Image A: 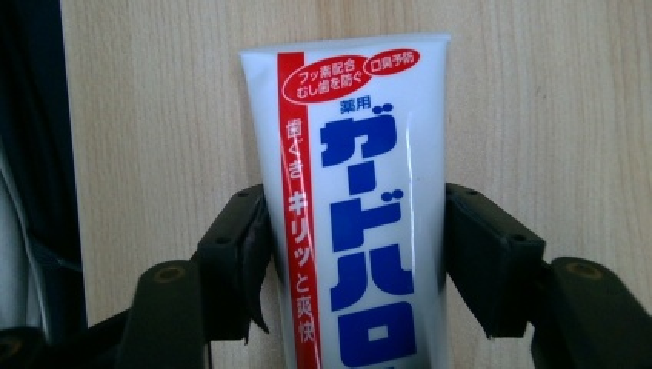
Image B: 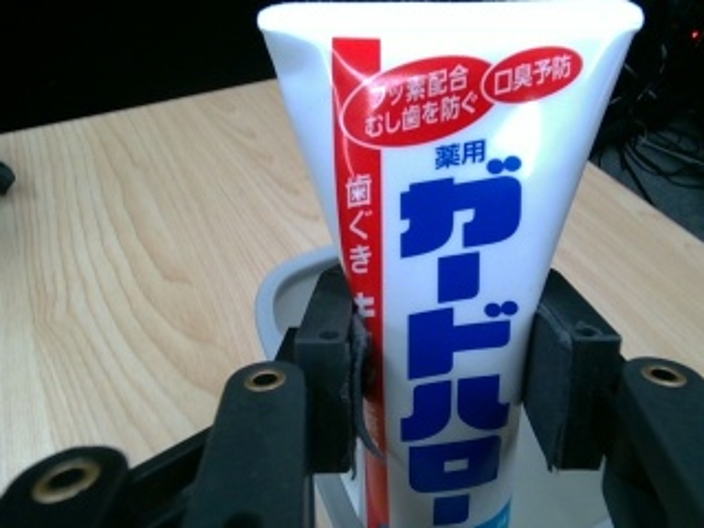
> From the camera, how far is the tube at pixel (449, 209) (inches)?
Its depth is about 2.8 inches.
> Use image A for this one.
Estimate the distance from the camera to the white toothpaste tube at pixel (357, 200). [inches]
About 2.9 inches from the camera.
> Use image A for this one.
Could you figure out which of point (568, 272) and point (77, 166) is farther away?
Point (77, 166) is deeper.
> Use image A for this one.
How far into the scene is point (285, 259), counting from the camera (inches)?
I'd estimate 3.0 inches.
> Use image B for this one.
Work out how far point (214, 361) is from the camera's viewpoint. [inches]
Close to 10.6 inches.
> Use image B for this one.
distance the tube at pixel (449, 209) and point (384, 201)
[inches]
0.4 inches or so.
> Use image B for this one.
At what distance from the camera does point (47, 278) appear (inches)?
That's 12.2 inches.
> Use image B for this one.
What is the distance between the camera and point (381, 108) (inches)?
Close to 2.6 inches.
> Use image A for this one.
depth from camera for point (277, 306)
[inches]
It's about 3.7 inches away.
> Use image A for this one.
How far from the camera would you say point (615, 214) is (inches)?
Close to 4.3 inches.
